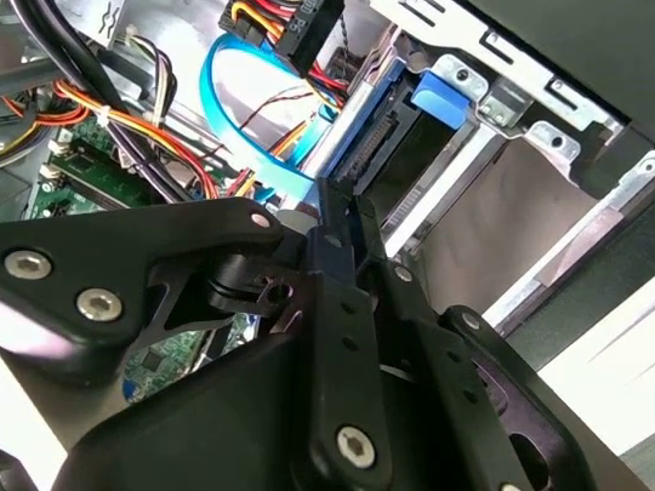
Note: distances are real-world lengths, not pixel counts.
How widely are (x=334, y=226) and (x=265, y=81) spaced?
0.657 feet

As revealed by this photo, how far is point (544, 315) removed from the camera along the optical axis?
0.159 m

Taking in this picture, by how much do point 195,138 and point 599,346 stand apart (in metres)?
0.337

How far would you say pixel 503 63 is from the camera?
0.423 feet

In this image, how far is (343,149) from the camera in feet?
0.546

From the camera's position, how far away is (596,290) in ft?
0.500

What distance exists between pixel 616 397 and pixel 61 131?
1.522 feet

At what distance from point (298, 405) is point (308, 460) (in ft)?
0.039

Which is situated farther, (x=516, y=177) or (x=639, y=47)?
(x=516, y=177)

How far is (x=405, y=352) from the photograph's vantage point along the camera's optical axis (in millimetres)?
100

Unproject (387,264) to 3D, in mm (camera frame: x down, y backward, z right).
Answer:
(5, -126, 15)

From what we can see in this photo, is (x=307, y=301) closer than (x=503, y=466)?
No

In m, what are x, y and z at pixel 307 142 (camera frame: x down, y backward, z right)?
(-0.050, -0.231, -0.010)

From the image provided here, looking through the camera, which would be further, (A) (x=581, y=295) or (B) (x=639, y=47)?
(A) (x=581, y=295)

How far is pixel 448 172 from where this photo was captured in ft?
0.524

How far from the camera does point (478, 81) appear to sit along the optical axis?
0.141 meters

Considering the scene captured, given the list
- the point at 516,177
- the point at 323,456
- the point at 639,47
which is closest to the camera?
the point at 323,456

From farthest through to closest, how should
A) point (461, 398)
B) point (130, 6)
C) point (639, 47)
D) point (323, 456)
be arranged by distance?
point (130, 6), point (639, 47), point (461, 398), point (323, 456)

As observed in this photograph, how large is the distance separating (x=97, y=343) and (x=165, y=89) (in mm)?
213

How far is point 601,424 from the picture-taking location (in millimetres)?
410

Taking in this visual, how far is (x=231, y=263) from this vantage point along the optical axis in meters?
0.107

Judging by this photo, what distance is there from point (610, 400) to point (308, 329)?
404 millimetres

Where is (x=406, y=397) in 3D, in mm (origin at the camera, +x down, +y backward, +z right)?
(28, -90, 15)
